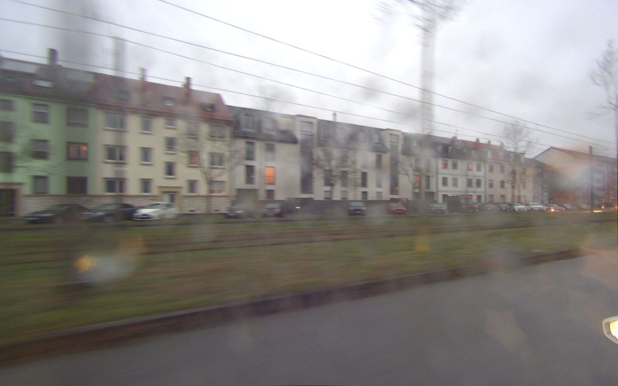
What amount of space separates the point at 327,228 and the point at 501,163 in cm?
6753

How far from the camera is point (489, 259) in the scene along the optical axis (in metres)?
6.91

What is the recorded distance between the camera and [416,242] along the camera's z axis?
9.39 m

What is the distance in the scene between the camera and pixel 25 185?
27994 millimetres

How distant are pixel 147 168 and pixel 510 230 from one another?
107 ft

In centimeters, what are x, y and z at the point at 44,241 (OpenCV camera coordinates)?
(-780, 129, 927)

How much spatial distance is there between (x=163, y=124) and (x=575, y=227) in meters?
34.8

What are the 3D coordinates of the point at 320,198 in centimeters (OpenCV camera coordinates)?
(129, 44, 4399)

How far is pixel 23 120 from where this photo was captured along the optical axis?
2796 centimetres

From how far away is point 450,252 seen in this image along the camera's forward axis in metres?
7.36

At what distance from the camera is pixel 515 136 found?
99.3ft

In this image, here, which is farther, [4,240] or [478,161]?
[478,161]

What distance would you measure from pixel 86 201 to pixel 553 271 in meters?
35.6

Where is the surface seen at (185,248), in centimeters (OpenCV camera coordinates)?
(-321, 130, 810)

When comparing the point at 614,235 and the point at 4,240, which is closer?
the point at 4,240

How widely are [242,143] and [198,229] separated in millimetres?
26302

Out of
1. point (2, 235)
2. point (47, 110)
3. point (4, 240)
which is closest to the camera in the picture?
point (4, 240)

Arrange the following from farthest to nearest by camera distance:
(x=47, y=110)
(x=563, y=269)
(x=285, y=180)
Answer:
(x=285, y=180), (x=47, y=110), (x=563, y=269)

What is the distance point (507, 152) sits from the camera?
30.8m

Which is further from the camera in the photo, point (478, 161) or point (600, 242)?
point (478, 161)

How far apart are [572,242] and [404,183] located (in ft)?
143

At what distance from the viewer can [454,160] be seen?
194 ft

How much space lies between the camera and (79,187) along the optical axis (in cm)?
3418
